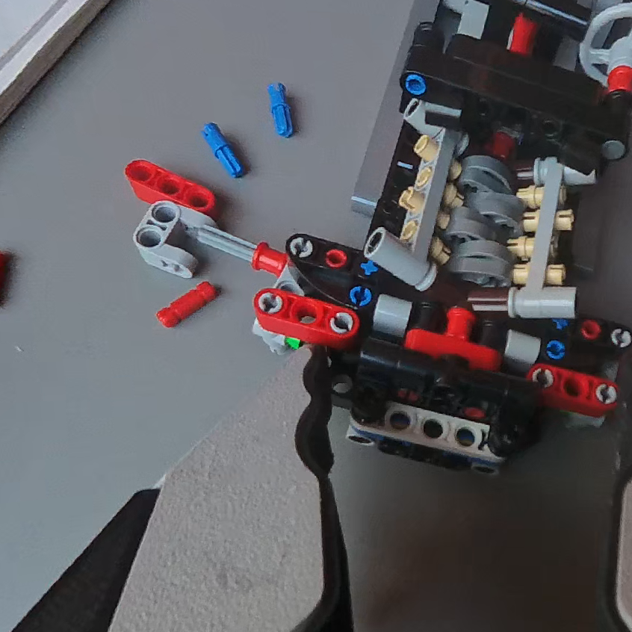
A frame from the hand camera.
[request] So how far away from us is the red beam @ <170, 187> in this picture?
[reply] That's 7.3 in.
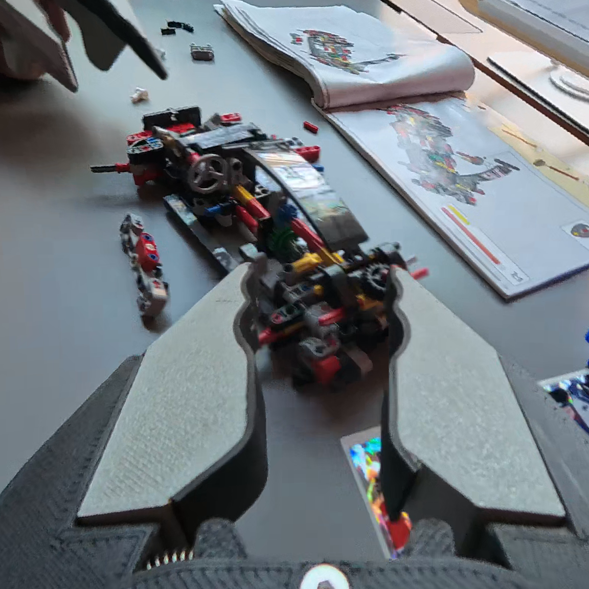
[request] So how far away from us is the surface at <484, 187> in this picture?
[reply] That's 13.4 in.
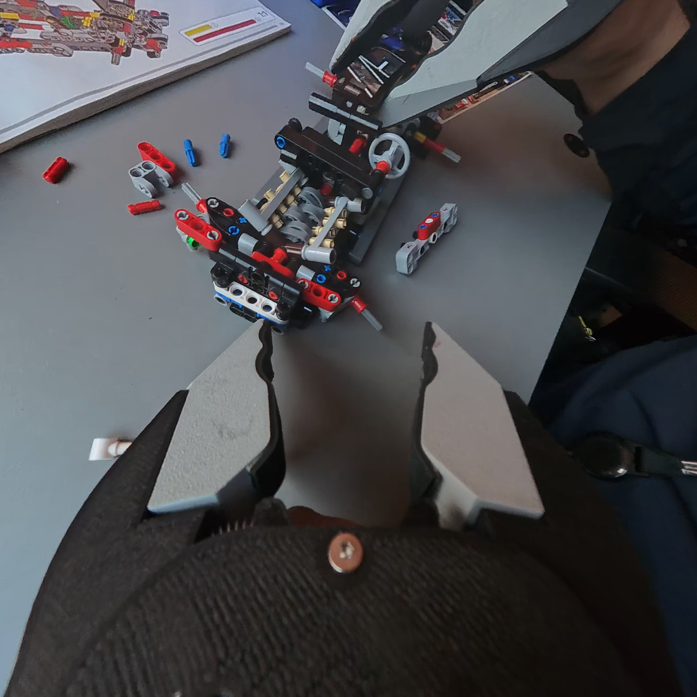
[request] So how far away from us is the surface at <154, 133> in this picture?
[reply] That's 7.1 in.
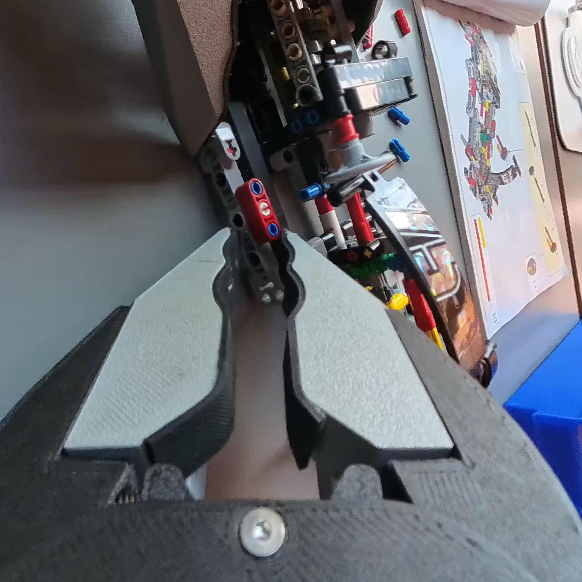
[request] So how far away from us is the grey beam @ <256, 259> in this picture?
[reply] That's 5.9 in.
